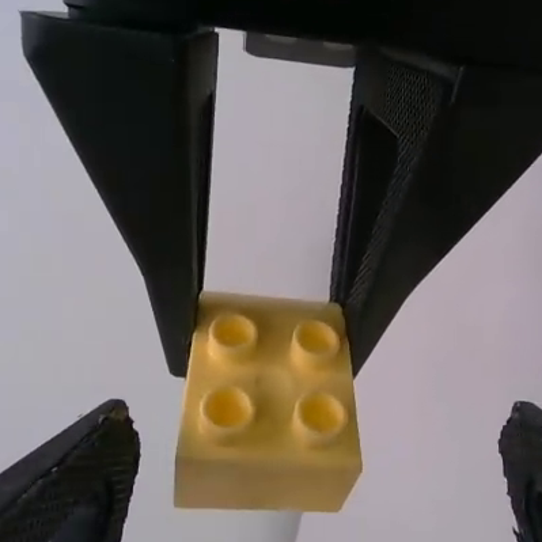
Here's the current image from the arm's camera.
Check whether the width of the yellow block is under 1.3 cm. Return a boolean.
false

